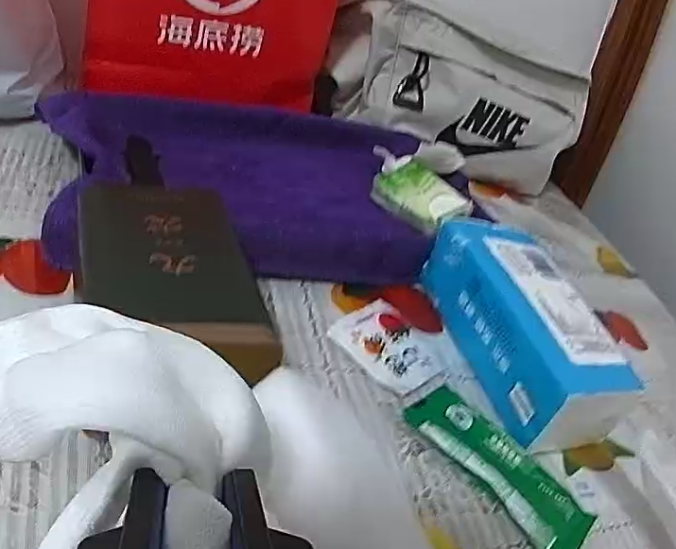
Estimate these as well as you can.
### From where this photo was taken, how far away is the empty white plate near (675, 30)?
not in frame

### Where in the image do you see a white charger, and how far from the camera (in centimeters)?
not visible

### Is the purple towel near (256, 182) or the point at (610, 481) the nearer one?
the point at (610, 481)

